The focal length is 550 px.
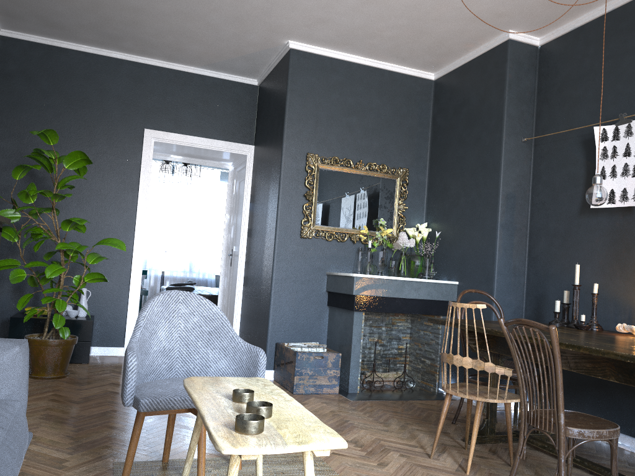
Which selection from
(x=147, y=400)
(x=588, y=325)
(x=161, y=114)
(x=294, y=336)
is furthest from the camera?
(x=161, y=114)

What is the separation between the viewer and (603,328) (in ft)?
12.1

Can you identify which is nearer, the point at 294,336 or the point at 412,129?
the point at 294,336

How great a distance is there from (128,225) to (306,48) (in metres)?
2.45

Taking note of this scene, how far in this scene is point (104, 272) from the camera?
5.41 meters

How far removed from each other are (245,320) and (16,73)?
3.20m

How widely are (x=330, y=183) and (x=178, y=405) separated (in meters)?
3.13

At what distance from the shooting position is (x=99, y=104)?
543 cm

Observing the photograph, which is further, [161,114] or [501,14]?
[161,114]

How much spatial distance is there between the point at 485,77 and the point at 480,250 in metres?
1.47

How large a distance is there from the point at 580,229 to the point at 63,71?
15.8ft

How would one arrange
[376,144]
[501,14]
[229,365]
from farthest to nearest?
1. [376,144]
2. [501,14]
3. [229,365]

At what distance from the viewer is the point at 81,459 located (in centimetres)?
255

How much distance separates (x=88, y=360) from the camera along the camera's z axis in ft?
15.9

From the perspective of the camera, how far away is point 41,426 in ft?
9.86

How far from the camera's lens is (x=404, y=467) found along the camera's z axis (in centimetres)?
278

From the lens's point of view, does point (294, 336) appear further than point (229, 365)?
Yes

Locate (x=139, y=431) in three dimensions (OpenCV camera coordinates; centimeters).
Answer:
(-74, 77, 229)

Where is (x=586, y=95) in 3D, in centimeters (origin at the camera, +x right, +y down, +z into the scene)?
(197, -111, 401)

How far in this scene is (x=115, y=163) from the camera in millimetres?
5464

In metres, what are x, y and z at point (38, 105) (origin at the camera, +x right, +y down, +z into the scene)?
(-2.66, -1.35, 5.23)

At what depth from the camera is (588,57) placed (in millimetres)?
4026

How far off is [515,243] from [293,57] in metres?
2.52
